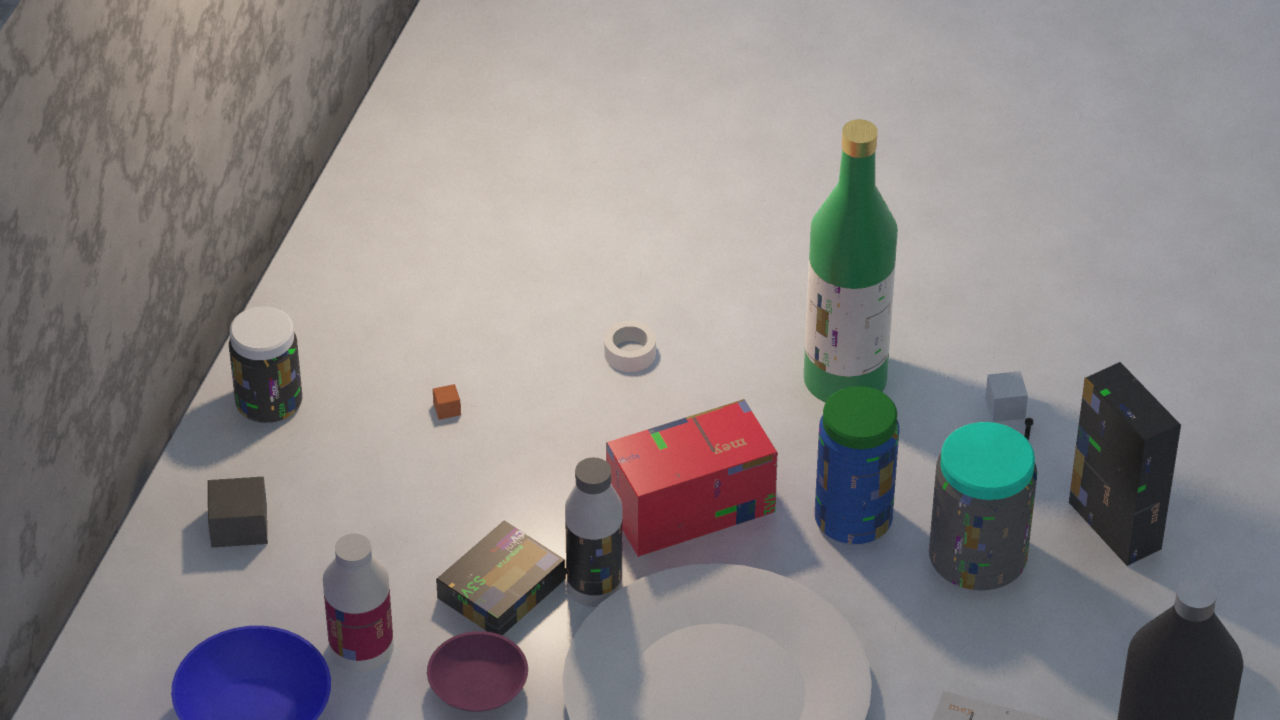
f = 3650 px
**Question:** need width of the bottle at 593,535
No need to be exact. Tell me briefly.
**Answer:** 5 cm, roughly.

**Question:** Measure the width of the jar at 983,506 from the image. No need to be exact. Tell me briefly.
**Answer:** 8 cm or so.

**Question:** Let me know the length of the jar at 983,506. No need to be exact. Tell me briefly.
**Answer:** close to 15 cm

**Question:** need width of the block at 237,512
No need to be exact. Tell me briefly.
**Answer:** My estimate is 5 cm.

